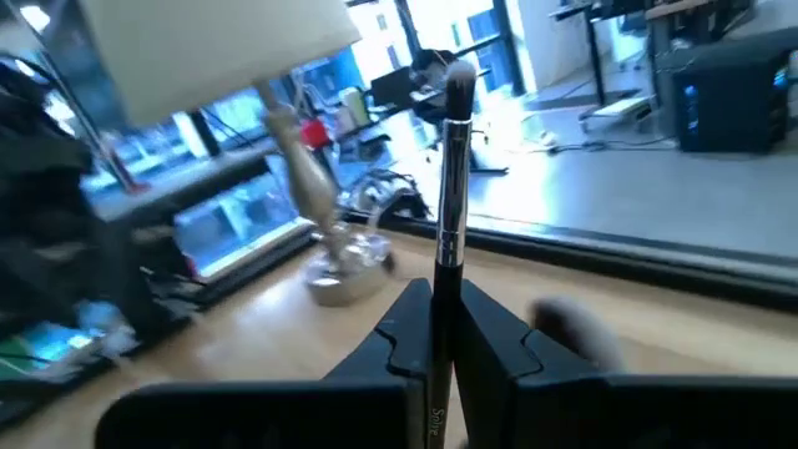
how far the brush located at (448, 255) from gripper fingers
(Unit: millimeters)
23
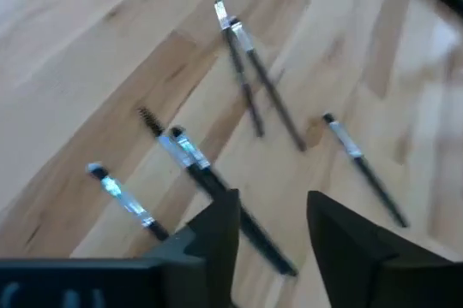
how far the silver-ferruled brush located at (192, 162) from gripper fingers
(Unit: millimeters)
107
